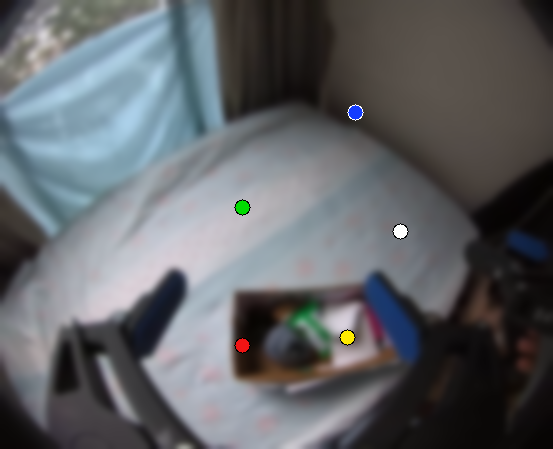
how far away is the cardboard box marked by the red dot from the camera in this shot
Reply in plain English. 13.5 inches or so.
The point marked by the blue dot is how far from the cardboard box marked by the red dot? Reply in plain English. Best guess: 42.4 inches.
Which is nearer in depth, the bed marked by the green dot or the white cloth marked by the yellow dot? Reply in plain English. The white cloth is nearer the lens.
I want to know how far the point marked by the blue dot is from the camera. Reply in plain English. It's 37.4 inches away.
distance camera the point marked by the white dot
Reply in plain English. It's 21.7 inches away.
